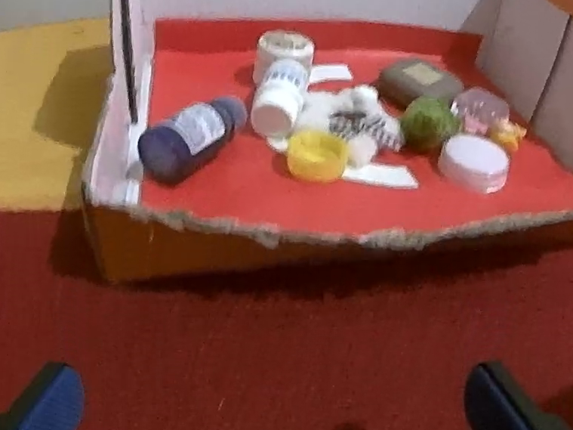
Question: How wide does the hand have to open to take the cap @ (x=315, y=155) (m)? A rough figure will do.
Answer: ~0.03 m

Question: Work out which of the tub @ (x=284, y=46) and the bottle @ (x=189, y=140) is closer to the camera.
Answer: the bottle

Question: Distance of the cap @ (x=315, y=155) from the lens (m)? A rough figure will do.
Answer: ~0.22 m

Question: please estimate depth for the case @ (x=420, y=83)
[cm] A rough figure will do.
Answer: ~28 cm

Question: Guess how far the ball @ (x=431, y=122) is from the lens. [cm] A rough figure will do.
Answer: ~23 cm

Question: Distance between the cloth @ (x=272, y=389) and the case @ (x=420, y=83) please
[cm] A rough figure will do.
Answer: ~22 cm

